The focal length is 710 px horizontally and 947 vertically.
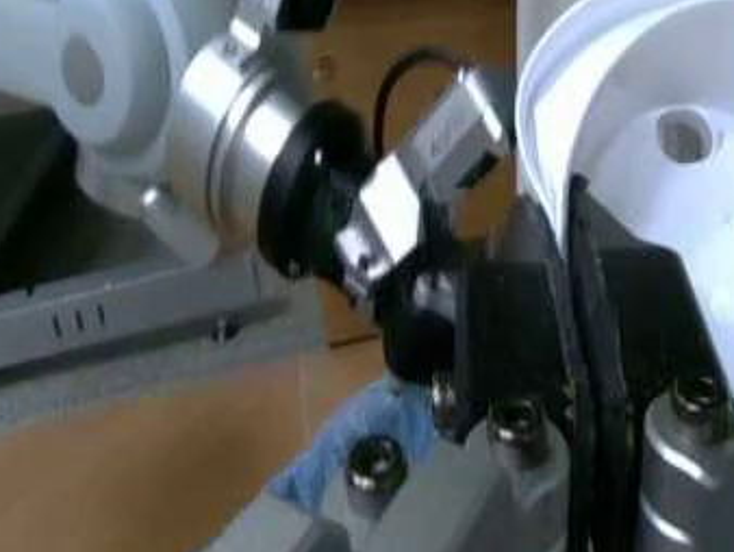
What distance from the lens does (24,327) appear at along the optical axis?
1.116 meters

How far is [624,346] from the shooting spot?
9.6cm

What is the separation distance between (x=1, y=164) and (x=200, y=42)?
43.03 inches

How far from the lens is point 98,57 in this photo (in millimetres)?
344

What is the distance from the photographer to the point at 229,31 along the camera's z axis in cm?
34.5

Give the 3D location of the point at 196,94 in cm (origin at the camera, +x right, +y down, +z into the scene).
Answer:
(-7.8, -6.4, 34.3)

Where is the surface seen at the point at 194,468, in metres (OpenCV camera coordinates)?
(-0.208, 0.177, 0.921)

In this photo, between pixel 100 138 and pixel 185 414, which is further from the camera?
pixel 185 414

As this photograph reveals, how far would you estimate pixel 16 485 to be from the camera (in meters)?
0.966

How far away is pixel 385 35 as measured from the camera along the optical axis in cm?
89.6

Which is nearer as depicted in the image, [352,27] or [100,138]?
[100,138]

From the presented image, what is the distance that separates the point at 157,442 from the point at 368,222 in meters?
0.741

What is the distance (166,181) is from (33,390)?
85.6cm

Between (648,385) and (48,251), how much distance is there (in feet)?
4.529

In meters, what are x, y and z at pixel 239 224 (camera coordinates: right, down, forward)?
(-0.059, -0.019, 0.350)

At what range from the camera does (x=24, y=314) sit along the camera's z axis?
43.72 inches

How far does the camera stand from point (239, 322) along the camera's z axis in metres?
1.152

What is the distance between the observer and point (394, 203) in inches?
11.88

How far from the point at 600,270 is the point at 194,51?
27.7 cm

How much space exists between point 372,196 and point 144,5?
0.437 ft
